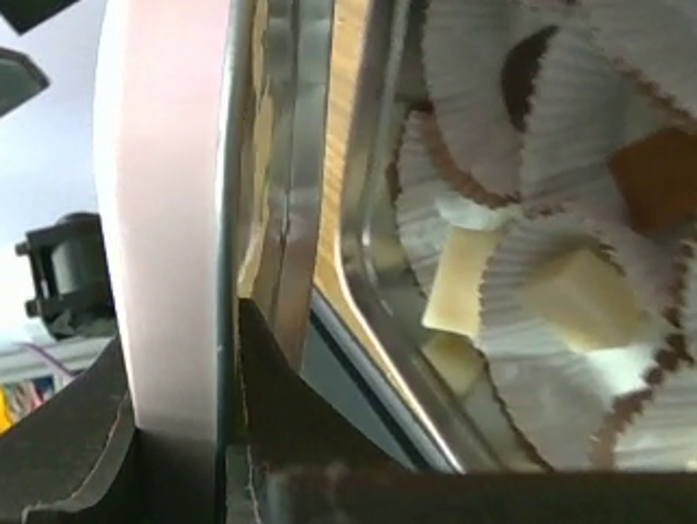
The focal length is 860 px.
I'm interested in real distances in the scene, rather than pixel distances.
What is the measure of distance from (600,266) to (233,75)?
20.8cm

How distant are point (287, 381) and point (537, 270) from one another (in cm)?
19.4

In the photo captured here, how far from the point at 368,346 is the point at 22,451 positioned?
39.2cm

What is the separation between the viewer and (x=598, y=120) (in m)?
0.249

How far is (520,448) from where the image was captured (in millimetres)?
316

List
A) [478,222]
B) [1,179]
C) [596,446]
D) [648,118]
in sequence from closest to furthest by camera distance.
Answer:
[648,118]
[596,446]
[478,222]
[1,179]

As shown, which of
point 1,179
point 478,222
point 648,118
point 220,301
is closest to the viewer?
point 220,301

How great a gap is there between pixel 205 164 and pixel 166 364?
21 mm

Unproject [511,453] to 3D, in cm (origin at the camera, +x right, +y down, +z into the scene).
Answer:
(5.7, 6.7, 31.9)

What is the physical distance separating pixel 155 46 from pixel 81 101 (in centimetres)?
81.8

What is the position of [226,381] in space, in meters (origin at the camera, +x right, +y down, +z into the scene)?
(-0.012, 0.012, 0.085)

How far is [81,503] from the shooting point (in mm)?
63

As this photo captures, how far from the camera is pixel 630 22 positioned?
21.7 cm

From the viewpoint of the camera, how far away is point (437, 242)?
0.326 metres

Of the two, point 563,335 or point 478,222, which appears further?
point 478,222

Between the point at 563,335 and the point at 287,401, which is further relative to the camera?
the point at 563,335

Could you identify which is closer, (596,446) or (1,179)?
(596,446)

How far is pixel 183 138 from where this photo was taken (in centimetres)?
7.8

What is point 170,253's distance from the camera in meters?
0.081

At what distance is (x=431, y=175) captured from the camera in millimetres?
314

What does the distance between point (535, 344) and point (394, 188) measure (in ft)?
0.256

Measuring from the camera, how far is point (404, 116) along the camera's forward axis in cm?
30.8

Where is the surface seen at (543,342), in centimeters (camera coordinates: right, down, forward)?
(6.3, 2.6, 29.3)
